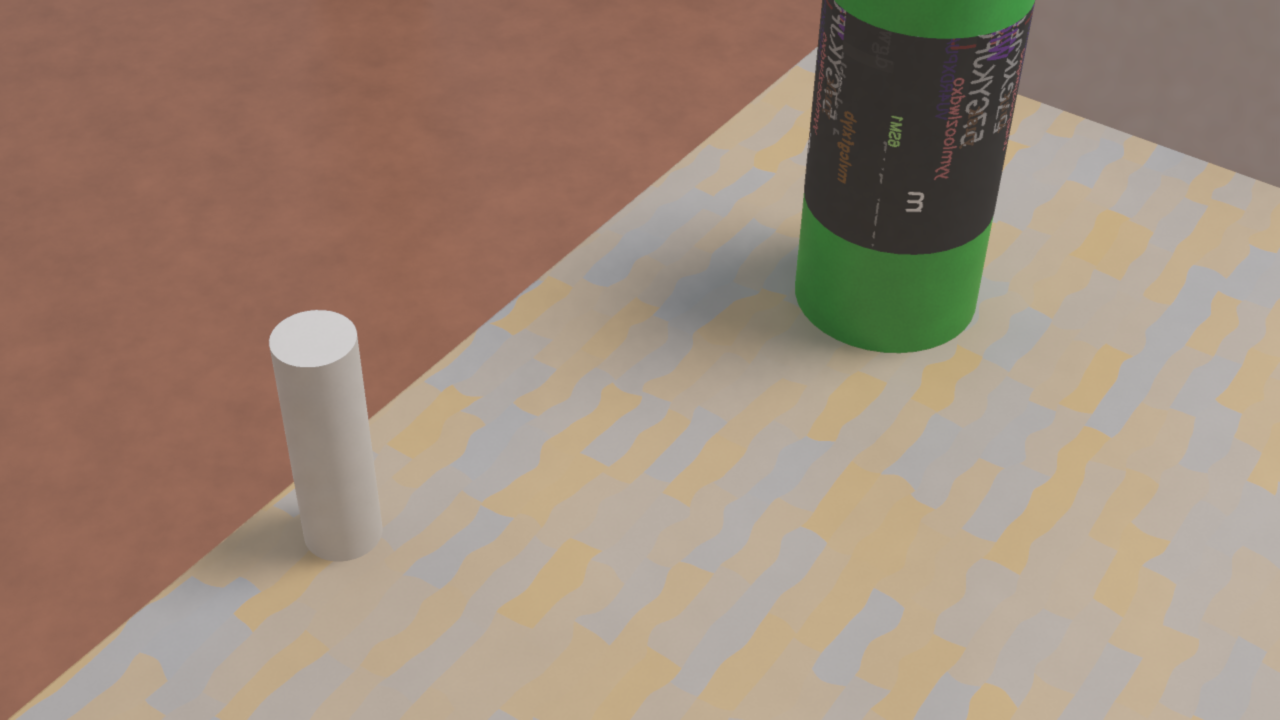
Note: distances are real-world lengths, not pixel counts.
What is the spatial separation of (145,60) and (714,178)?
6.061 ft

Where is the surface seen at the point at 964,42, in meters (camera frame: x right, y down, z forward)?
(0.089, -0.087, 0.458)

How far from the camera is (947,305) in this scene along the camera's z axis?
20.70 inches

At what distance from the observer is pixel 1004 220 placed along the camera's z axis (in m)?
0.587

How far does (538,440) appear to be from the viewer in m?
0.502

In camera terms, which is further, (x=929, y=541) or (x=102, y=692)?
(x=929, y=541)

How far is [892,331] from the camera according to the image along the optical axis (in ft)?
1.732

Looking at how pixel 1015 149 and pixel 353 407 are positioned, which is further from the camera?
pixel 1015 149

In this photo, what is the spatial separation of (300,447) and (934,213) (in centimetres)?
19.7

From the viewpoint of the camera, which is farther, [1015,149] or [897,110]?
[1015,149]

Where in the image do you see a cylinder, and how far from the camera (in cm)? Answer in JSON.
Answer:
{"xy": [327, 433], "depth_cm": 43.3}

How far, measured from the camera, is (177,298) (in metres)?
1.905

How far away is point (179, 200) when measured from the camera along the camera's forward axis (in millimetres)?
2043

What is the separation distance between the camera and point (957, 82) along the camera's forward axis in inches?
18.38

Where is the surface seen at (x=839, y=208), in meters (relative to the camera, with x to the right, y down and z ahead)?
(0.060, -0.046, 0.507)

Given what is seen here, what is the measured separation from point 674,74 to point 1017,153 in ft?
5.524

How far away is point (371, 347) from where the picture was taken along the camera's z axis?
1847mm

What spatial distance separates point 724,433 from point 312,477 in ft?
0.421
